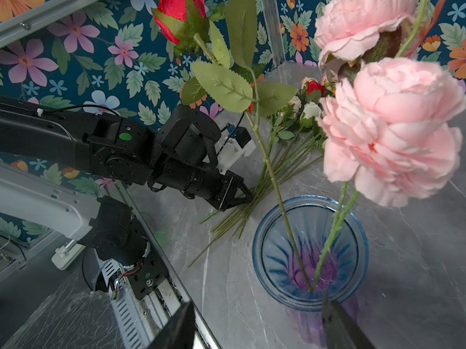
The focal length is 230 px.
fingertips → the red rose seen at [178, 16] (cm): 25.5
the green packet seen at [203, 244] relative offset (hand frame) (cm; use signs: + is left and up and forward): Green packet not found
